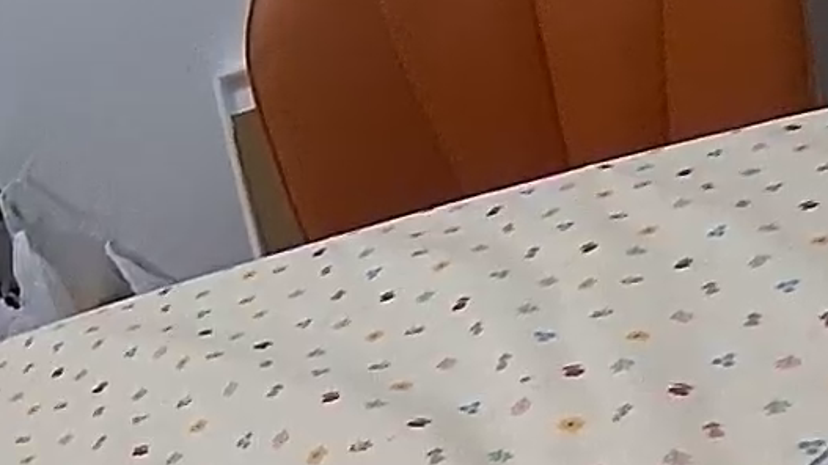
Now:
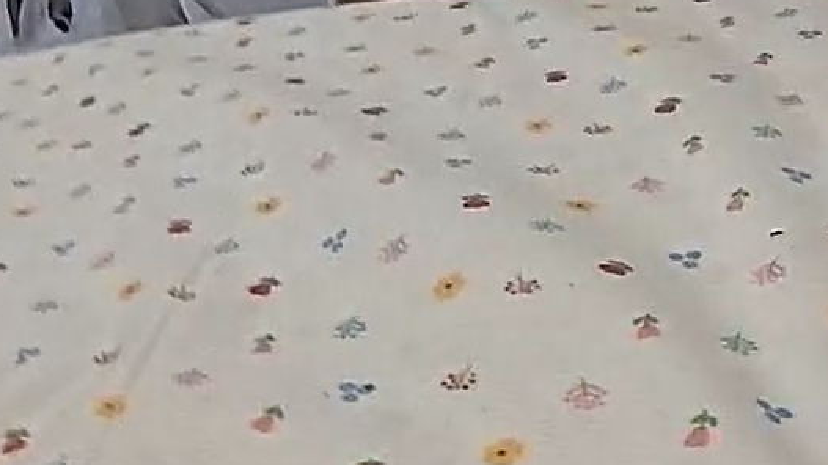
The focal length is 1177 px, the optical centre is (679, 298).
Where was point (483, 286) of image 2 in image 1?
[337, 452]
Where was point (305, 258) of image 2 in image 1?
[227, 456]
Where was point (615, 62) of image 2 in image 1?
[427, 277]
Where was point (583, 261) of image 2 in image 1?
[400, 422]
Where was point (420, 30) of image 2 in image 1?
[291, 278]
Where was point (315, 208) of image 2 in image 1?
[229, 421]
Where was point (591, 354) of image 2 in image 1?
out of view
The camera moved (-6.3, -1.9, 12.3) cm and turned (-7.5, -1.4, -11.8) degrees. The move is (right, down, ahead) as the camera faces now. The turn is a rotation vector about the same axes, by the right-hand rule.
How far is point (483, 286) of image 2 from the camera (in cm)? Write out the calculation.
In image 1: (337, 452)
Lens distortion: too large to triangulate
Depth by eye: about 25.5 cm
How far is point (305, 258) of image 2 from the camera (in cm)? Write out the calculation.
In image 1: (227, 456)
Lens distortion: too large to triangulate
Depth by eye: about 28.0 cm
